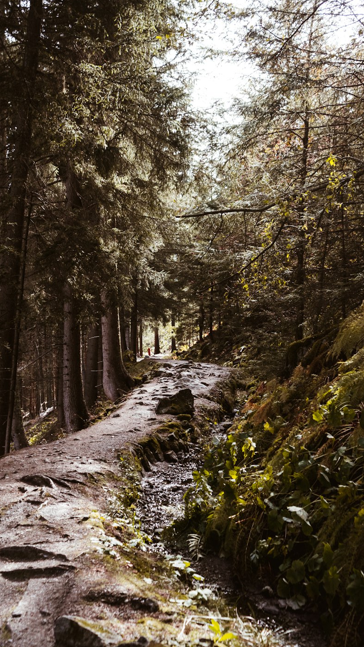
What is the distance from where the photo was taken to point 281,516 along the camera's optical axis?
3.41 m

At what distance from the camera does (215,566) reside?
3.68m

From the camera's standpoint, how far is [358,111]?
973 centimetres

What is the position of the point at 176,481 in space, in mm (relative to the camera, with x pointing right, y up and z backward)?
(-82, -2340, -6122)

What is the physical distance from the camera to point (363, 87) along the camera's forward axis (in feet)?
31.2

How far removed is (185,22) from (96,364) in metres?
11.9

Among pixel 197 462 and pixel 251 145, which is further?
pixel 251 145

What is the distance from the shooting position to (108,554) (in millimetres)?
3413

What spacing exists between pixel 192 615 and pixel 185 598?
38 centimetres

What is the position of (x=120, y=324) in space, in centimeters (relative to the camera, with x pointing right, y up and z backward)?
(-333, -7, -2242)

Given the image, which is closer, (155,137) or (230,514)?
(230,514)

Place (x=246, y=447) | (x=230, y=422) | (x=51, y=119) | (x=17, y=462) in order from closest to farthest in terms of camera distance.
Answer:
(x=246, y=447) < (x=17, y=462) < (x=51, y=119) < (x=230, y=422)

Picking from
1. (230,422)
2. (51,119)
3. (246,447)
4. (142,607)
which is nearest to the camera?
(142,607)

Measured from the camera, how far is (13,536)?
147 inches

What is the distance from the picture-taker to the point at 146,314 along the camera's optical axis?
25784 millimetres

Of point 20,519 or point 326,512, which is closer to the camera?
point 326,512

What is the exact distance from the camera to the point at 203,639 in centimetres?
233

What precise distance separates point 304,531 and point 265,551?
459 millimetres

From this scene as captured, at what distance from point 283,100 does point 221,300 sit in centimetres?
663

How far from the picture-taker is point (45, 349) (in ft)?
65.1

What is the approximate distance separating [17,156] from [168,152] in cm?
432

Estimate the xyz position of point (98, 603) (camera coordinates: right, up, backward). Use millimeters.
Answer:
(-549, -1833, -2681)

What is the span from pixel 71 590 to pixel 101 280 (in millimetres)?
7022
